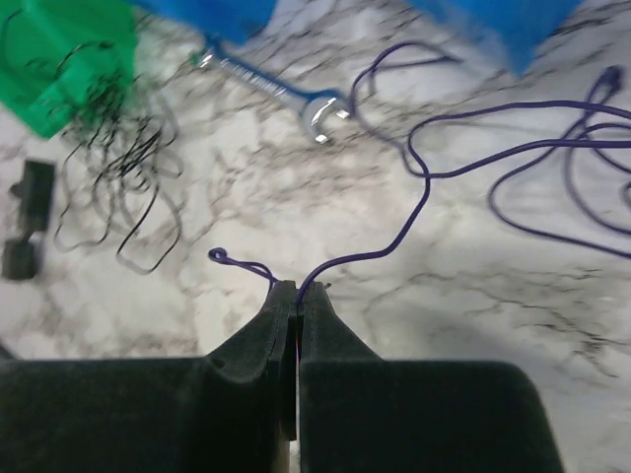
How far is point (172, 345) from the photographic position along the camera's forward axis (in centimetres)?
27.6

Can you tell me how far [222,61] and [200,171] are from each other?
2.98 inches

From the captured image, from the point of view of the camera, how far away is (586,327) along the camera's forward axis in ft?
0.46

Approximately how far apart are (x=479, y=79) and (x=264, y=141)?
125 mm

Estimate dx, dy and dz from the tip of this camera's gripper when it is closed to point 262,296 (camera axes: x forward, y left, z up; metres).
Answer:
(0.082, 0.027, -0.015)

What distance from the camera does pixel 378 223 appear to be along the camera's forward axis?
0.627 feet

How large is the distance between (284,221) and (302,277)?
0.114 feet

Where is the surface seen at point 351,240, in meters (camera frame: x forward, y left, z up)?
(0.199, -0.017, -0.001)

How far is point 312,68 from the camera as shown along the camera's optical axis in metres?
0.22

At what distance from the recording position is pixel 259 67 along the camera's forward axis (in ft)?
0.80

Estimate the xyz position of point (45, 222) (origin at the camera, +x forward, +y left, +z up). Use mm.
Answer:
(403, 287, 17)

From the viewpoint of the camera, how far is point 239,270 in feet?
0.80

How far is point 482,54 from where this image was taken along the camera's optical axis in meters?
0.17

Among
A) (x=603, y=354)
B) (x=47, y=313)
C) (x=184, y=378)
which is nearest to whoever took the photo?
(x=184, y=378)

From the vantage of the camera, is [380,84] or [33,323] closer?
[380,84]

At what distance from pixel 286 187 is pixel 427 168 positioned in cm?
8.3

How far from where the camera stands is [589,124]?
5.69 inches

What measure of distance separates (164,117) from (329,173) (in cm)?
16.4

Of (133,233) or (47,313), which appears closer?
(133,233)

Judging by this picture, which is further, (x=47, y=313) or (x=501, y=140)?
(x=47, y=313)

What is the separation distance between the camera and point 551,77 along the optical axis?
0.15 metres

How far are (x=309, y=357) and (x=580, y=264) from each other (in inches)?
4.78

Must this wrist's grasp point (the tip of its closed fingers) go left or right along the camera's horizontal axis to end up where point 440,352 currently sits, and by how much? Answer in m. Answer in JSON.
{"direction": "right", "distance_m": 0.060}

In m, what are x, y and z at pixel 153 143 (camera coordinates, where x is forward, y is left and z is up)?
(0.304, 0.130, 0.075)

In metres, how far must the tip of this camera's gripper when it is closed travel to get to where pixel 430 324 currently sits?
0.07

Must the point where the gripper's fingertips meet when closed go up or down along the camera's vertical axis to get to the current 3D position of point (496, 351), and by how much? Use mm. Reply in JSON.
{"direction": "down", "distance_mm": 27}

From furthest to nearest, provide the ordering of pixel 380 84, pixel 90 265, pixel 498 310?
pixel 90 265, pixel 380 84, pixel 498 310
